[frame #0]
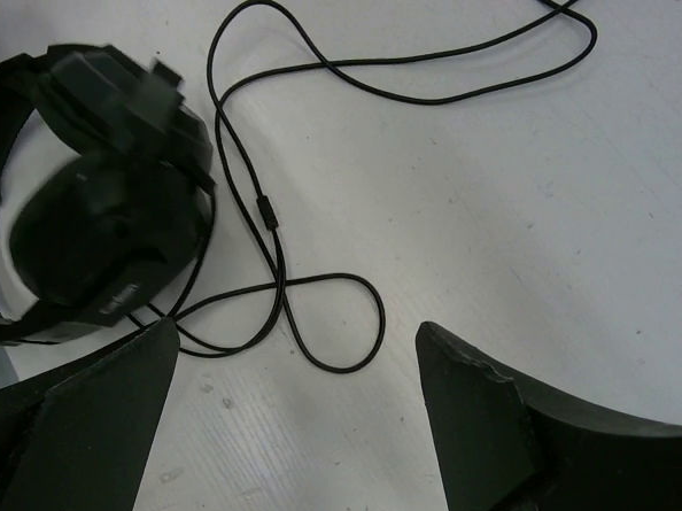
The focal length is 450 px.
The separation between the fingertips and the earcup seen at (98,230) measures 4.1 in.
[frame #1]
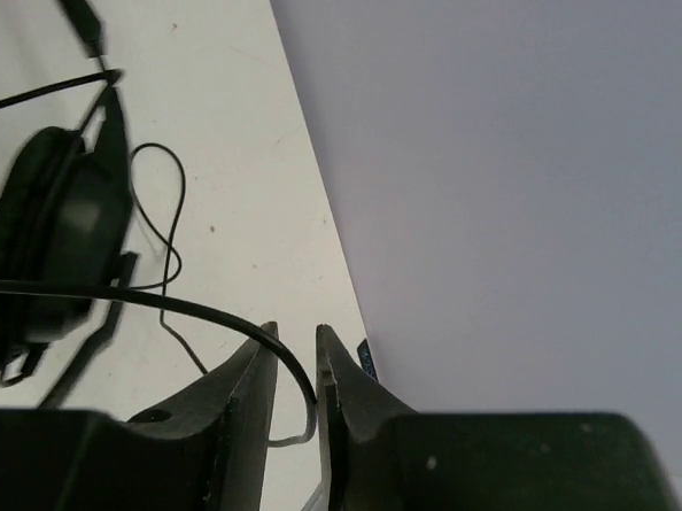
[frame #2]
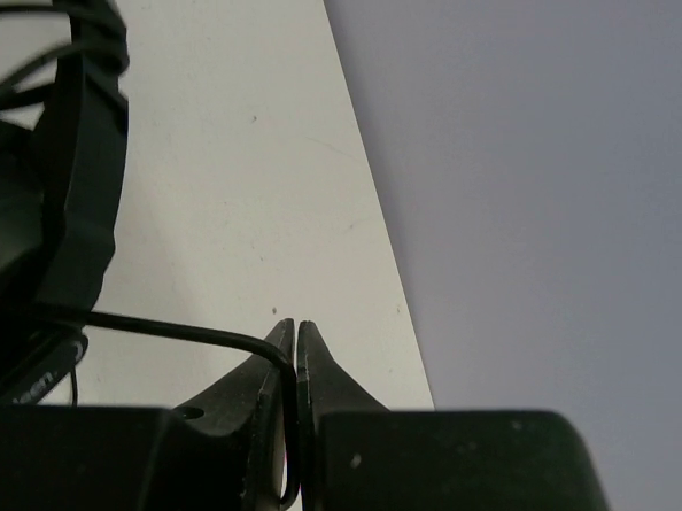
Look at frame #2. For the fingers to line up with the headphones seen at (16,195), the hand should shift 2.7 in left.
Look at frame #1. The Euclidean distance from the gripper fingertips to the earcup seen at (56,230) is 4.3 in.
